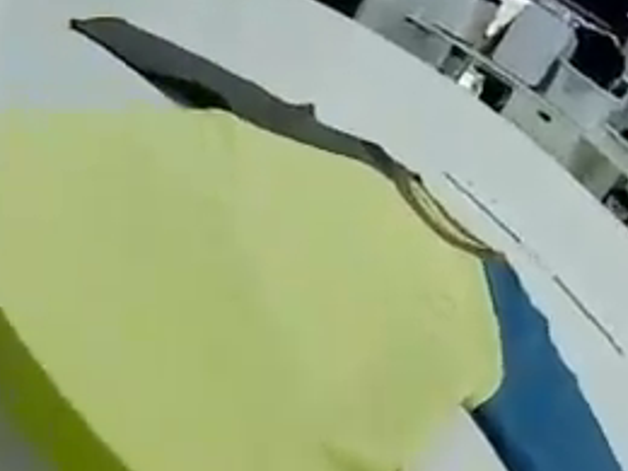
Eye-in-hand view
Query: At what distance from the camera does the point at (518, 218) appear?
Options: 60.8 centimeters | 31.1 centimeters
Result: 60.8 centimeters
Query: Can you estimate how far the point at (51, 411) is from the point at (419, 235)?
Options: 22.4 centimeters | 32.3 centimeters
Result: 32.3 centimeters
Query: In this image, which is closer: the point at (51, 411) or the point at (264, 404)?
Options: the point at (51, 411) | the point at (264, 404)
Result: the point at (51, 411)
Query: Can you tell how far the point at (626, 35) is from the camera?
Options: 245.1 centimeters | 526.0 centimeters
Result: 526.0 centimeters
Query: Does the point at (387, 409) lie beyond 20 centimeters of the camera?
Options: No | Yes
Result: Yes
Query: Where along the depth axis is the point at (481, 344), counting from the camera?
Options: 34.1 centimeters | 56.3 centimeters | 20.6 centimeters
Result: 34.1 centimeters
